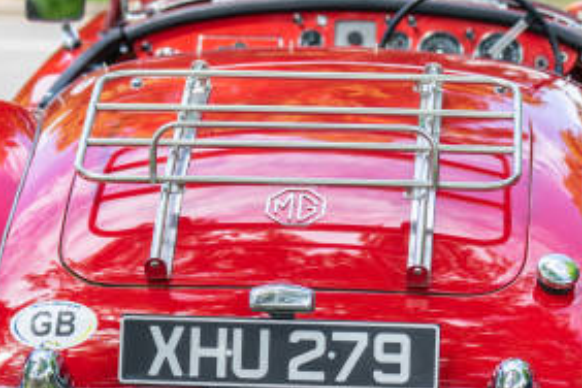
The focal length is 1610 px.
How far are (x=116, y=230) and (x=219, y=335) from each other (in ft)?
1.07

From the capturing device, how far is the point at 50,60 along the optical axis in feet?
16.2

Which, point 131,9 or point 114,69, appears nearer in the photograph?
point 114,69

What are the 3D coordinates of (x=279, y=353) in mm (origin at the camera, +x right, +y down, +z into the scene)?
(-22, 311, 3134)

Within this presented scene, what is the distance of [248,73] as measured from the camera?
3.55m

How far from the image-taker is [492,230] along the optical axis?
10.7ft

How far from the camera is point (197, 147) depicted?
3.40m

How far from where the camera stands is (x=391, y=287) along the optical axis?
3172 mm

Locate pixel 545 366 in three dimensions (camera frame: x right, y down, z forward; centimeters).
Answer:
(50, 34, 311)

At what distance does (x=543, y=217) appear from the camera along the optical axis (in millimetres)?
3294

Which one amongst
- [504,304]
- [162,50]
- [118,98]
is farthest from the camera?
[162,50]

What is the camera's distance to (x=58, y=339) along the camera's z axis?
125 inches

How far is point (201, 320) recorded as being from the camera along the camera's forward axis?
3155mm

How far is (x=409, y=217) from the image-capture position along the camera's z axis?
3.24 metres

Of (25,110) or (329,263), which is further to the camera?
(25,110)

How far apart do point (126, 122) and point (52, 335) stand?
61 cm

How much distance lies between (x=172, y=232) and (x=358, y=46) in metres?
1.33

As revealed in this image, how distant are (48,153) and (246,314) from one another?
2.27 ft

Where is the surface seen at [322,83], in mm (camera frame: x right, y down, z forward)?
(74, -255, 3705)

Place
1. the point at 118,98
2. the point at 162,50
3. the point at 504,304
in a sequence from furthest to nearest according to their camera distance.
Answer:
the point at 162,50 → the point at 118,98 → the point at 504,304

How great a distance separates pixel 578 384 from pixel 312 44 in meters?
1.72

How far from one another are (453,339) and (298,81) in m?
0.88

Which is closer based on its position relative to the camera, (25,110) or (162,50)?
(25,110)
